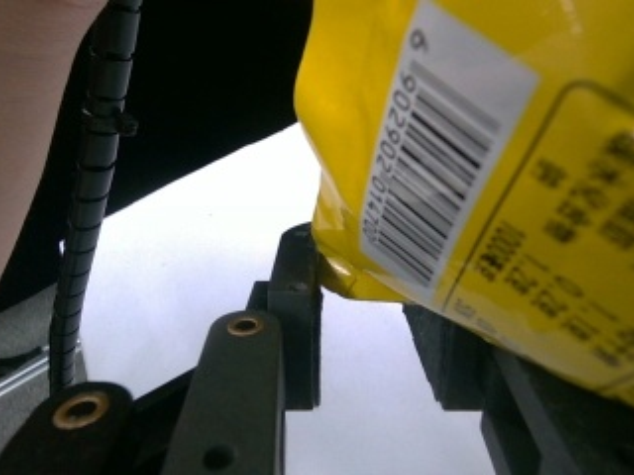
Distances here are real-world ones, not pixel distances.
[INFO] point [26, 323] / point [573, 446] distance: 1438 mm
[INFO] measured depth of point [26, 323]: 1205 mm
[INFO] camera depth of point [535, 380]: 61 mm
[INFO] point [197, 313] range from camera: 281 mm
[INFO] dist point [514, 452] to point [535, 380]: 16 mm
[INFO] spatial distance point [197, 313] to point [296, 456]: 115 mm
